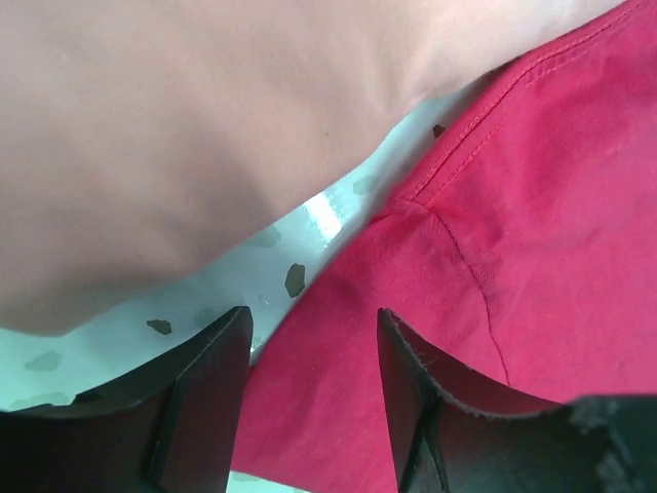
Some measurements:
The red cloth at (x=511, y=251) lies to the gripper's right.
